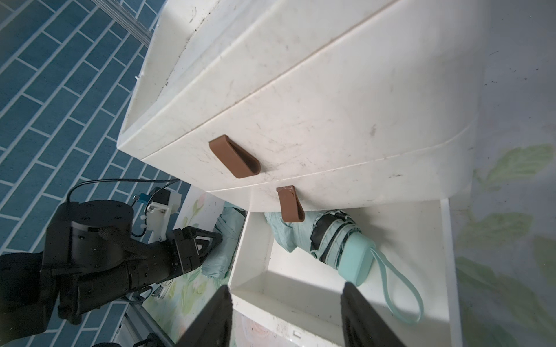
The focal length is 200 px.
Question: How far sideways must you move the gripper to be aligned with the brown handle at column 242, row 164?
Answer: 1.1 inches to the left or so.

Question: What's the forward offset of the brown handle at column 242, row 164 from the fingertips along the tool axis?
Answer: 2.7 inches more.

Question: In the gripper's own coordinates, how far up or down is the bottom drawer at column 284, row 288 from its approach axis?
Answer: Go 7.2 inches down.

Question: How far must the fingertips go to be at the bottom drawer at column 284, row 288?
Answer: 8.9 inches, roughly.

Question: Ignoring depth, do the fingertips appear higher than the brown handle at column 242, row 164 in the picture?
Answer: No.

